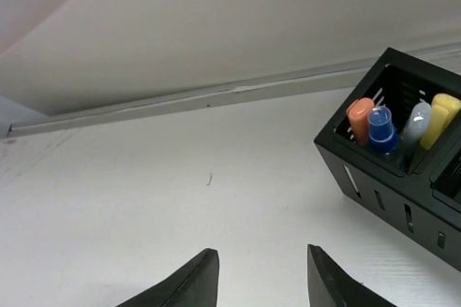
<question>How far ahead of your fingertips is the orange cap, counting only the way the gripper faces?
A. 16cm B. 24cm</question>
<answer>A.</answer>
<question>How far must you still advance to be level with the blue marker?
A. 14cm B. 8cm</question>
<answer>A.</answer>
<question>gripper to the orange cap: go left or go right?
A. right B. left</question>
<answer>A.</answer>
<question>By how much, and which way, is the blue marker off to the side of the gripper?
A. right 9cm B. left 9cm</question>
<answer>A.</answer>
